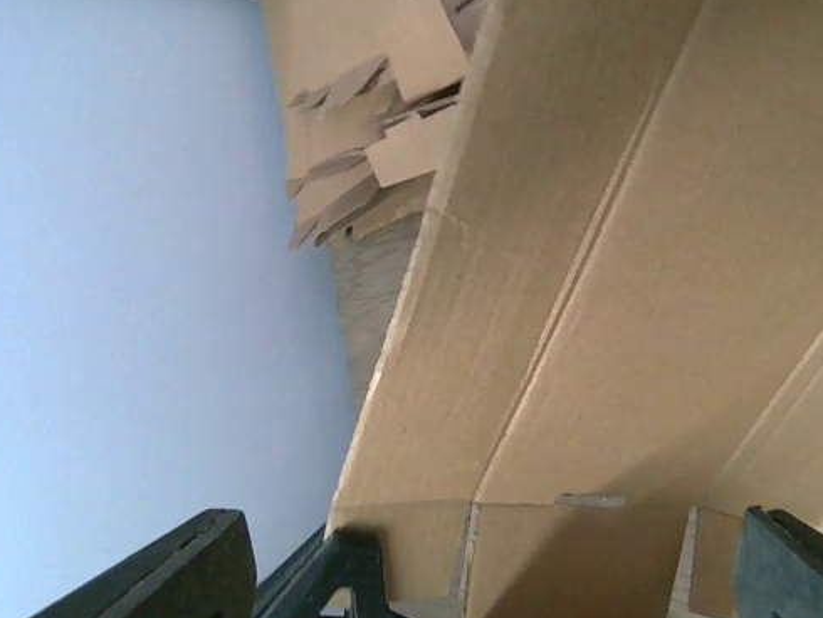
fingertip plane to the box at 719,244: 93 mm
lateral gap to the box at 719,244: Right: 59 mm
